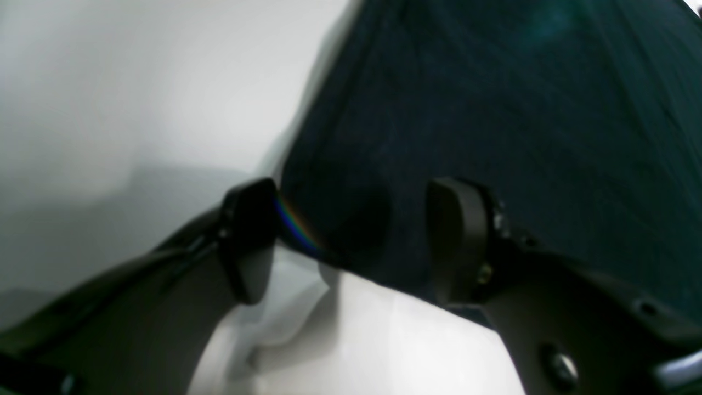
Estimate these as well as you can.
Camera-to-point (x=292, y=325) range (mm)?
114
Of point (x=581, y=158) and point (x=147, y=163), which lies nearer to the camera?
point (x=147, y=163)
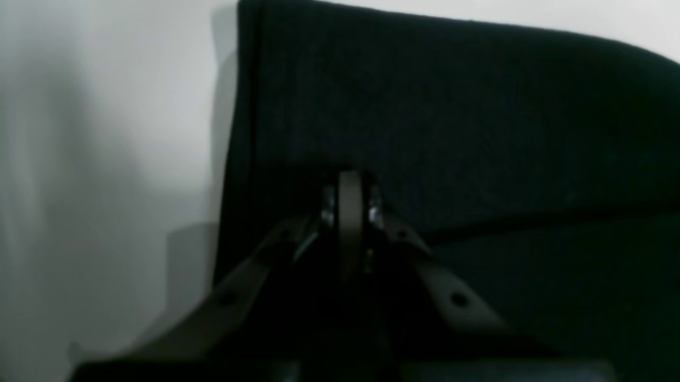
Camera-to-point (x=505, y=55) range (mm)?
129
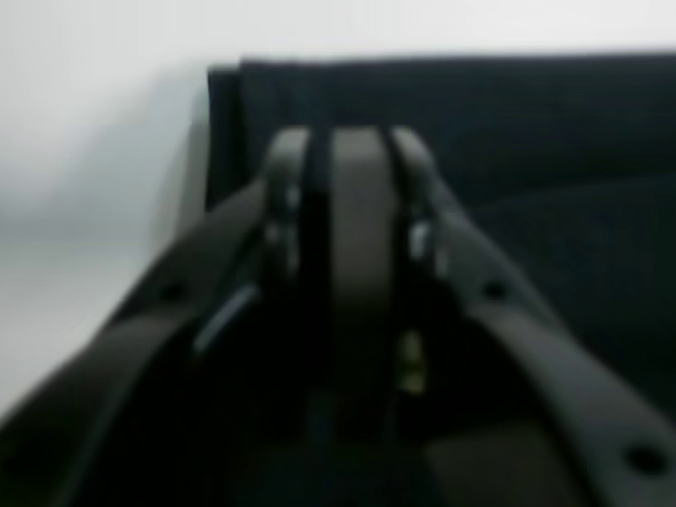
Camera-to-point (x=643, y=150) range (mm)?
205
